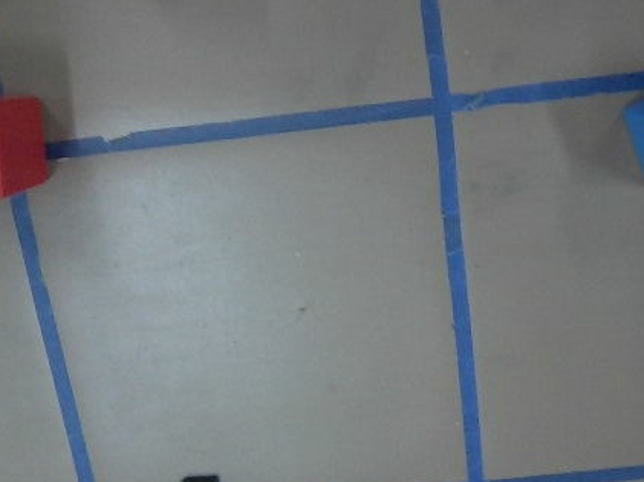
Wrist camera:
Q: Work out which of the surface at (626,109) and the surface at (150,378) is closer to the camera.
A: surface at (626,109)
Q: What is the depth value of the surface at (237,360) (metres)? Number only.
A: 0.441
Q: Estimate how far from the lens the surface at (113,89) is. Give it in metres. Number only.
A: 0.406
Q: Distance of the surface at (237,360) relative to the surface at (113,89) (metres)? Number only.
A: 0.173
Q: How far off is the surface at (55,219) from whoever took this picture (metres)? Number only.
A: 0.429
